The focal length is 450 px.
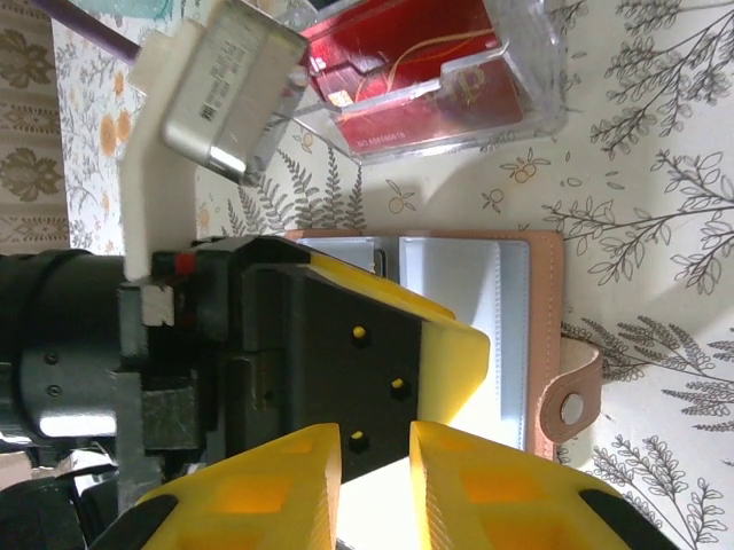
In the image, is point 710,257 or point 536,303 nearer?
point 710,257

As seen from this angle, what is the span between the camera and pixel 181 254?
119 millimetres

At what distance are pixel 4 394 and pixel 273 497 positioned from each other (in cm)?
9.1

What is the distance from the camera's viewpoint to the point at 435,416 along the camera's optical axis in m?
0.120

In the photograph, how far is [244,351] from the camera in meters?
0.114

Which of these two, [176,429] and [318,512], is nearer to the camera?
[318,512]

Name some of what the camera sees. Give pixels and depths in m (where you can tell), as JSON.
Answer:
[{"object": "clear case", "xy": [539, 57]}, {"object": "credit cards", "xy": [424, 69], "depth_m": 0.164}]

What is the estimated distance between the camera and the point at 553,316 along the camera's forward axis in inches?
6.61

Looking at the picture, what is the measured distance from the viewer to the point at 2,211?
21.56 inches

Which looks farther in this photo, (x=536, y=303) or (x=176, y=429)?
(x=536, y=303)

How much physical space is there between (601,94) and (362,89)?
3.56 inches

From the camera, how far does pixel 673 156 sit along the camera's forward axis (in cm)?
14.4

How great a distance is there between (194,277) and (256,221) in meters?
0.184

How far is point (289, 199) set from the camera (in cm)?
27.1

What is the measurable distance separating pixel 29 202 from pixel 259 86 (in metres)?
0.612

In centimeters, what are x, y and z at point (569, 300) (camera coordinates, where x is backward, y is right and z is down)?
(-17.0, 7.6, 1.0)

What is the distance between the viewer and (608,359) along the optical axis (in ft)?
0.536

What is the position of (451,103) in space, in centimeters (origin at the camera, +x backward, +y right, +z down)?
(-16.8, 3.0, -6.4)
